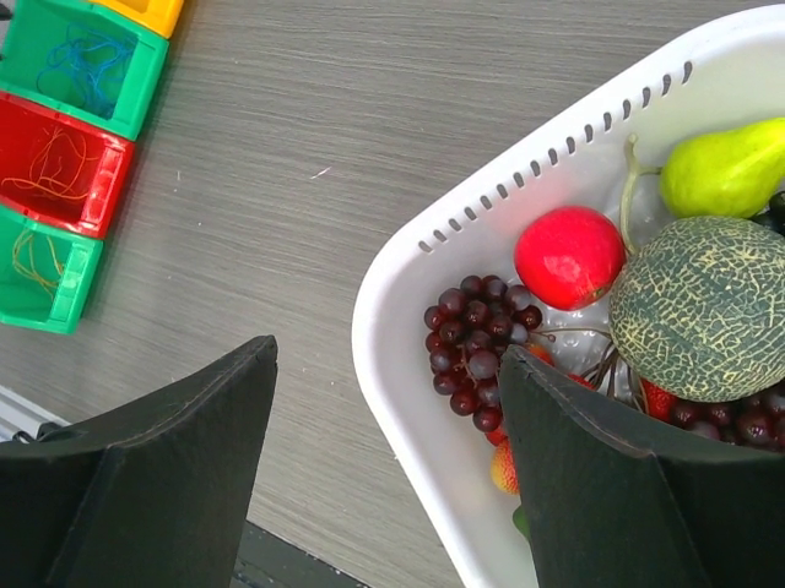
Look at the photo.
If things can only be pushed leftward in the camera's view, which of the melon or the red apple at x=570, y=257 should be pushed to widen the gap between them?
The red apple.
If this photo were rotated 180 degrees, would the red apple end up to the right or left of the melon?
Right.
